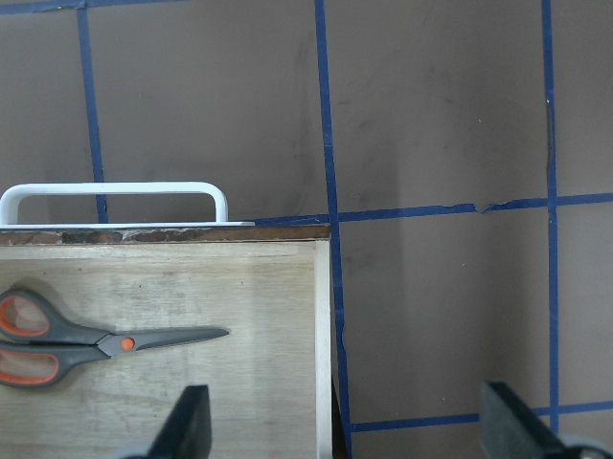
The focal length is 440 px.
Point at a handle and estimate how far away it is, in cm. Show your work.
Location: (26, 365)
Opposite edges: (52, 384), (54, 346)
Apparent size = √((54 − 52)² + (384 − 346)²) = 38 px
Physical size ≈ 3.1 cm
Distance = focal length × physical size ÷ apparent size = 440 × 3.1 ÷ 38 = 35.9 cm
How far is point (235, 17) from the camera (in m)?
0.457
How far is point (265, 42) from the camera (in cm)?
46.0
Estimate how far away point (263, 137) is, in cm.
46.9
